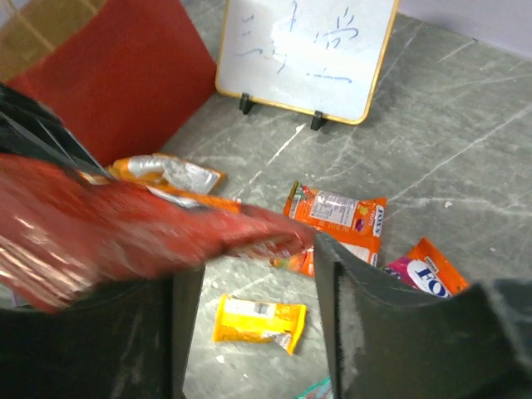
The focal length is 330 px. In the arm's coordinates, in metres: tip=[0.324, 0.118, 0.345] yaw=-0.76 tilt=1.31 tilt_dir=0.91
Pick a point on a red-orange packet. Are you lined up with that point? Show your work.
Red-orange packet: at (426, 269)
Where the gripper would land if lowered straight down: (351, 304)
Gap right in the image ~ 0.096 m
Gap up in the image ~ 0.036 m
Image right, in the arm's axes = (cos(yaw), sin(yaw)) = (cos(-0.76), sin(-0.76)) = (0.725, -0.689)
Image up, in the arm's axes = (-sin(yaw), cos(yaw)) = (0.689, 0.725)
Move = gap right * image right + gap up * image up = 0.096 * (0.725, -0.689) + 0.036 * (0.689, 0.725) = (0.094, -0.040) m
Target = tip + move = (0.324, 0.118) + (0.094, -0.040) = (0.418, 0.078) m
Distance to move = sqrt(0.094**2 + (-0.040)**2) = 0.102 m
Lined up (within 0.02 m)? 0.102 >= 0.02, so no
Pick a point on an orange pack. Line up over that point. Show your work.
Orange pack: at (353, 220)
Where the gripper would land if lowered straight down: (351, 304)
Gap right in the image ~ 0.016 m
Gap up in the image ~ 0.104 m
Image right, in the arm's axes = (cos(yaw), sin(yaw)) = (cos(-0.76), sin(-0.76)) = (0.725, -0.689)
Image up, in the arm's axes = (-sin(yaw), cos(yaw)) = (0.689, 0.725)
Move = gap right * image right + gap up * image up = 0.016 * (0.725, -0.689) + 0.104 * (0.689, 0.725) = (0.083, 0.064) m
Target = tip + move = (0.324, 0.118) + (0.083, 0.064) = (0.407, 0.182) m
Distance to move = sqrt(0.083**2 + 0.064**2) = 0.105 m
Lined up to begin with (within 0.02 m)? 0.105 >= 0.02, so no
